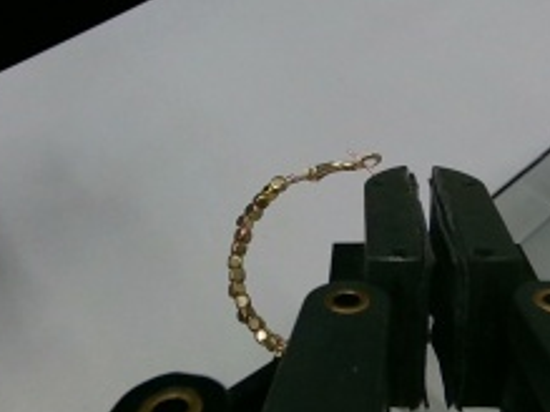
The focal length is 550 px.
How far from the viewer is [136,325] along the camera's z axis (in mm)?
250

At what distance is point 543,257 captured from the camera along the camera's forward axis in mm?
208

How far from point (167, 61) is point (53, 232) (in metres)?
0.141

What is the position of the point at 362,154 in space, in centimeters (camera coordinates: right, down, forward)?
(4.5, -2.6, 27.6)

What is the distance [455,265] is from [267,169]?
0.217 m

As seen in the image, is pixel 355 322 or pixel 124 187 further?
pixel 124 187

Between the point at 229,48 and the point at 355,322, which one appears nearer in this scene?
the point at 355,322

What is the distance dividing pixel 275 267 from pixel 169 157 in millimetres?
105

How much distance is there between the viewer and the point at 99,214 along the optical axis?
0.992ft

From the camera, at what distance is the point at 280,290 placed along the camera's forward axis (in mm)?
239

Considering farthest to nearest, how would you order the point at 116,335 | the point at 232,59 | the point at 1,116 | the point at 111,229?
the point at 1,116 > the point at 232,59 > the point at 111,229 > the point at 116,335

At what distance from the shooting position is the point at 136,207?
0.298 meters

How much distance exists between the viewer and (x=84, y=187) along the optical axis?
32.1cm

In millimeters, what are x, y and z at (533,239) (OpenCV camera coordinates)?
(108, 15, 214)

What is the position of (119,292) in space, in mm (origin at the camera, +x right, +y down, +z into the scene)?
(-68, 39, 265)

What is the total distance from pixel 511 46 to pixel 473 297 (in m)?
0.273

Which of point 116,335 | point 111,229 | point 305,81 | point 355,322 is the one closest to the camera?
point 355,322

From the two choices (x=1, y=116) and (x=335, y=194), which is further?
(x=1, y=116)

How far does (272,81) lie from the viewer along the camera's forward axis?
0.337 m

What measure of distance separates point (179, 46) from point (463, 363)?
0.356 m

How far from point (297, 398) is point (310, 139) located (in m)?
0.247

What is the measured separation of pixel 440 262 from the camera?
0.274 feet

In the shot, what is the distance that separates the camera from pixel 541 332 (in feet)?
0.193
